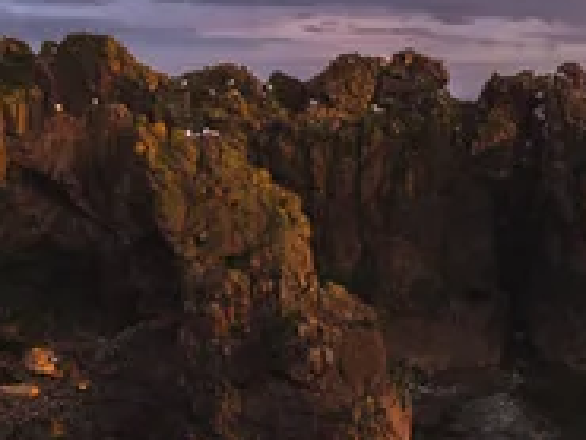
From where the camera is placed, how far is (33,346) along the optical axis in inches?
2607

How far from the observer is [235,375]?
136 feet

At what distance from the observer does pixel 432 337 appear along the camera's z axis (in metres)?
70.3

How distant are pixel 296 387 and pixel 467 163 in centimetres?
3774

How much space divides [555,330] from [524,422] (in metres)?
13.4

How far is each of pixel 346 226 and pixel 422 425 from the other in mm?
20088

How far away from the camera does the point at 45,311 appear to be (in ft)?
223

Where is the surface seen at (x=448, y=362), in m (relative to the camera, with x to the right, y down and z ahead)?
(9.55, 8.79, 69.25)

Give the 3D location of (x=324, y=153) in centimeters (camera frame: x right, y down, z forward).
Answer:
(223, -437, 7557)

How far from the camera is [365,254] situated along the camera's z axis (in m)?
73.6

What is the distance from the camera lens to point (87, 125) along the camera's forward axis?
68.7m

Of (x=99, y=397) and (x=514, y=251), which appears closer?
(x=99, y=397)

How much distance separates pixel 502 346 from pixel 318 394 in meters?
32.9

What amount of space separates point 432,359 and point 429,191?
11.6 metres

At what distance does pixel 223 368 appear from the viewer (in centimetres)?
4164

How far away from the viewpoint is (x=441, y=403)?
199 ft

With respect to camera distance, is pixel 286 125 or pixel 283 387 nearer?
pixel 283 387

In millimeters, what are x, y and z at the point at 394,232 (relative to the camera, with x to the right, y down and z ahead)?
(6621, 836, 73430)

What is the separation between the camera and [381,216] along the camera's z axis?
74016 millimetres

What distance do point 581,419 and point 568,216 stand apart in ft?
56.0

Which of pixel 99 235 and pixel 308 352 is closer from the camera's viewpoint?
pixel 308 352
